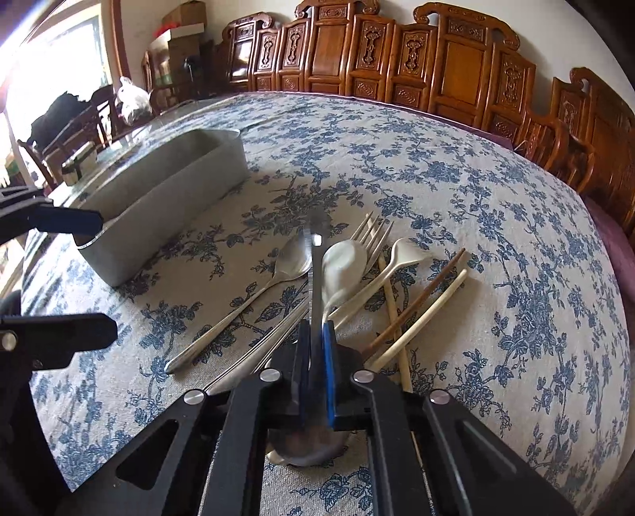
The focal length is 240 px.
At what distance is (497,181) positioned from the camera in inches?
10.51

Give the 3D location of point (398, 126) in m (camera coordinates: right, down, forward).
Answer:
(0.153, -0.265, 0.383)

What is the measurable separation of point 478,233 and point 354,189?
5.22 inches

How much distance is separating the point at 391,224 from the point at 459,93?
1.084 m

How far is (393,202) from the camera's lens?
0.739 feet

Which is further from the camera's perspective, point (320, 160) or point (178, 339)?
point (320, 160)

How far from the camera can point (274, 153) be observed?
30.5 cm

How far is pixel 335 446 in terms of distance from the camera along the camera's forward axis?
0.279ft

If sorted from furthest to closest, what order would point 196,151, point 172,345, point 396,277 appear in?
point 196,151
point 396,277
point 172,345

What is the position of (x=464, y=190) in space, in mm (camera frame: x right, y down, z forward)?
(178, -93, 244)

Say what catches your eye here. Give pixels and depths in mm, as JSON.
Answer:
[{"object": "fork", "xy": [376, 253], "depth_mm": 179}, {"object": "small white fork-spoon", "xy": [407, 250], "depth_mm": 156}, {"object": "white ladle-type spoon", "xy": [343, 262], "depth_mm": 154}]

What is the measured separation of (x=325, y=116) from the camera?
41.6 cm

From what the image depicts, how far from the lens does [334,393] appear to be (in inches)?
2.88

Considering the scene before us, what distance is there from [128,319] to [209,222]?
0.383ft

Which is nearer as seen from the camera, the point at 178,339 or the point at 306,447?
the point at 306,447

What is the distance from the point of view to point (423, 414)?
6.4 centimetres

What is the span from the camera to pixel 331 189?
0.240 m

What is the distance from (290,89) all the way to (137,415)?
1.582m
